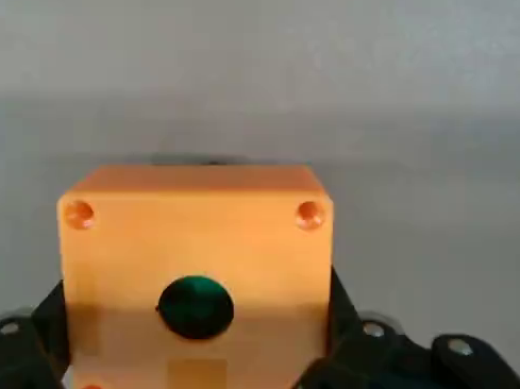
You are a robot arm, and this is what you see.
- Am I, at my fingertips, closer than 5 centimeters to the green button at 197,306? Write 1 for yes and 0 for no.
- 1
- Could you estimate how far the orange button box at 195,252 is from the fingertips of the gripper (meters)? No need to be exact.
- 0.04 meters
